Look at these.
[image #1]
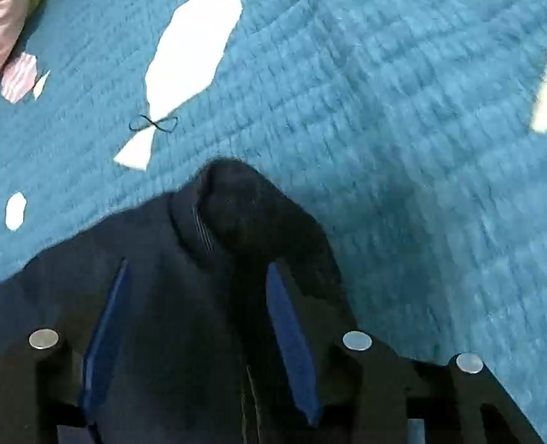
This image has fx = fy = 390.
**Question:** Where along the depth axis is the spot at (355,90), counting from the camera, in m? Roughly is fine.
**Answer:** 0.15

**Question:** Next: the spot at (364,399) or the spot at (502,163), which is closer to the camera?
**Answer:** spot at (364,399)

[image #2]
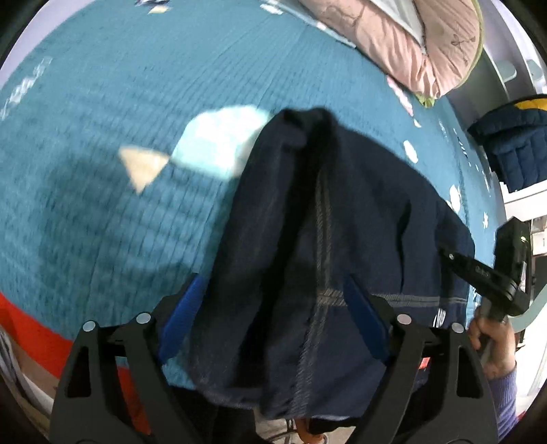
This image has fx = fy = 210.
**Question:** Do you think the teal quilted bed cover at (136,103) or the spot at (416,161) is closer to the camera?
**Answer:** teal quilted bed cover at (136,103)

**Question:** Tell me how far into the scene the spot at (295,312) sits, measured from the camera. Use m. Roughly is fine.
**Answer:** 0.12

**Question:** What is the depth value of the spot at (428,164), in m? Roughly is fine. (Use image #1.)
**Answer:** 0.13

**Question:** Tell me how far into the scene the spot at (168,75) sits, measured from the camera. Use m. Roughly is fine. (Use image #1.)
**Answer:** 0.21

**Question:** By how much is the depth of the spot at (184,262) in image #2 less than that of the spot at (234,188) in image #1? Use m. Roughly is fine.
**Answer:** 0.04

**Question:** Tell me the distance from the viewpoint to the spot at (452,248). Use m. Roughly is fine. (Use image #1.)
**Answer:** 0.13

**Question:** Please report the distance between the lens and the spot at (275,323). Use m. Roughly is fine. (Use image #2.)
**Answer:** 0.12

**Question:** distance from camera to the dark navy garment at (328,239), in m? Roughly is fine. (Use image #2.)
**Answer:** 0.13

